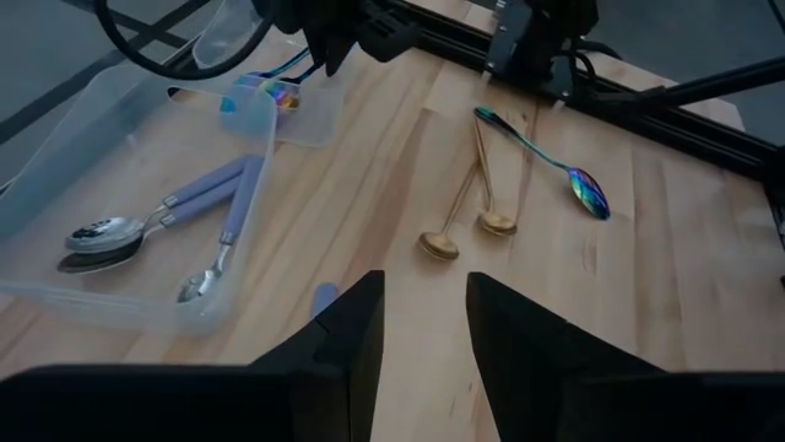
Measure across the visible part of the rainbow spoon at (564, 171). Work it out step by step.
Physical span ~ 18.4 cm
Edges: (490, 109), (608, 209)
Apparent span = sqrt((608 - 490)**2 + (209 - 109)**2) = 155 px
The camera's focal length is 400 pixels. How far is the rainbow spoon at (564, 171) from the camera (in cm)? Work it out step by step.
Distance from the camera = focal length * physical span / apparent span = 400 * 18.4 / 155 = 47.5 cm
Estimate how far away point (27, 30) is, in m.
1.600
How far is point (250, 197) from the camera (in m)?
0.353
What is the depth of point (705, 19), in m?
3.040
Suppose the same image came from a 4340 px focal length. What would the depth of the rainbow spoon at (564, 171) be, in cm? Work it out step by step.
Distance from the camera = focal length * physical span / apparent span = 4340 * 18.4 / 155 = 515.2 cm
